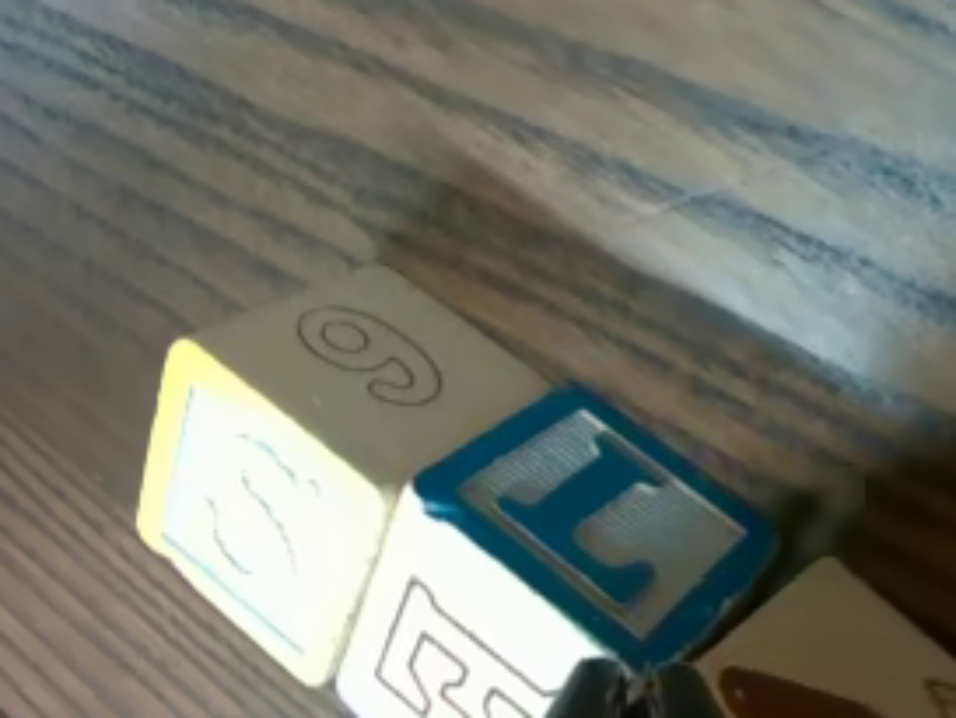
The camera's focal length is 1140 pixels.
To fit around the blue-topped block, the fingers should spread 3.0 centimetres.
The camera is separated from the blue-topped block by 11.3 centimetres.
